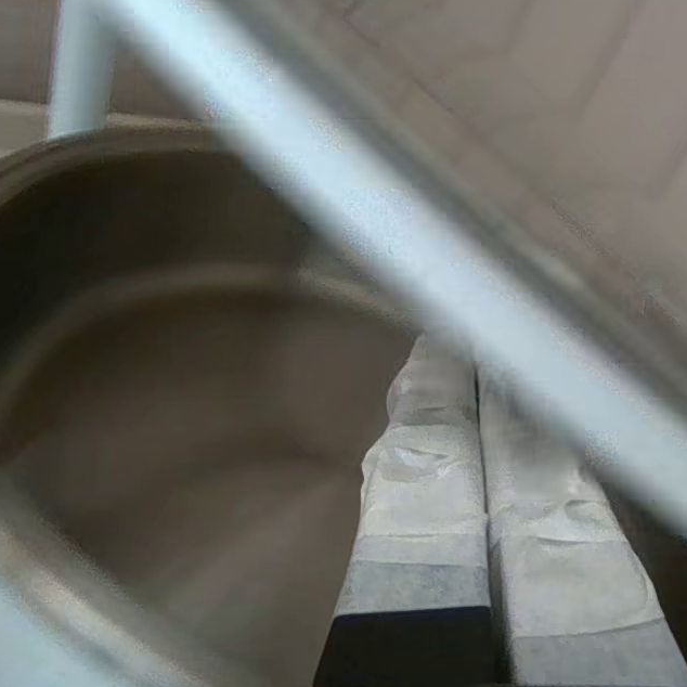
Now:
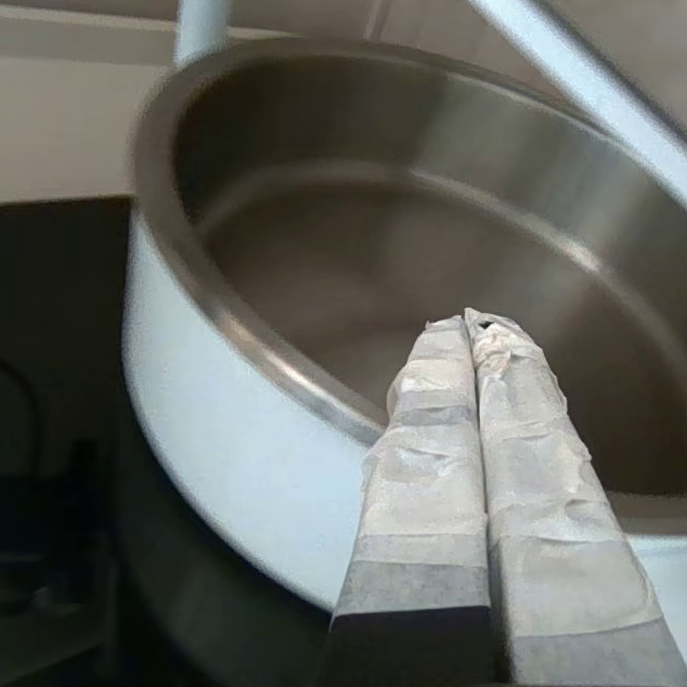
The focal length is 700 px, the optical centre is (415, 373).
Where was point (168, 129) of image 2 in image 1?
out of view
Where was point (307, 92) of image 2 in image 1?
[172, 190]
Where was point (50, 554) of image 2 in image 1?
out of view
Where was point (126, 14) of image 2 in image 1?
out of view
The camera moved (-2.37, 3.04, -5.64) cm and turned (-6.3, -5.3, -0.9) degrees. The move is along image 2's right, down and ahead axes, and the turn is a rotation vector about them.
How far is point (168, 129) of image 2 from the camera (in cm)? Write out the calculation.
Same point in image 1: out of view, so can't triangulate
Estimated depth ≈ 27.0 cm
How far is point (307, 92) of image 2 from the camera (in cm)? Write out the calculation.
Same point in image 1: (172, 190)
Lens distortion: small
Corrected for the turn = (172, 190) rotated by (6.3, 5.3, 0.9) degrees = (239, 108)
Disparity in x = 239 - 307 = -68 px
Pixels from centre = 239 - 415 = -176 px
Depth = (focal length · move right - pixels from centre · move ahead) / disparity = (700 · (-2.37) - (-176) · (-5.64)) / (-68) = (-1659 - 992.64) / (-68) = -2651.64 / (-68) = 39.0 cm
